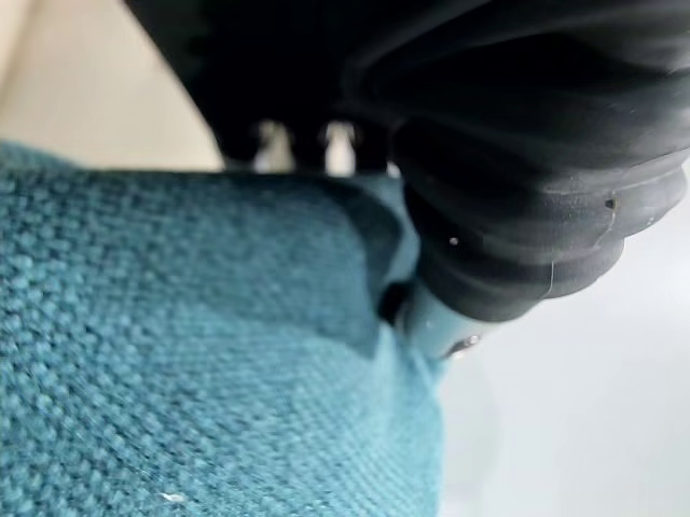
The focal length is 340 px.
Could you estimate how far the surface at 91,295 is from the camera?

6 cm.

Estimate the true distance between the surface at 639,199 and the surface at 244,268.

8 cm.

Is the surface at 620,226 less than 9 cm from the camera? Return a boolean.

True

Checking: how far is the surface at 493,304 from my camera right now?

7 cm.

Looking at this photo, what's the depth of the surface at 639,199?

6 cm.

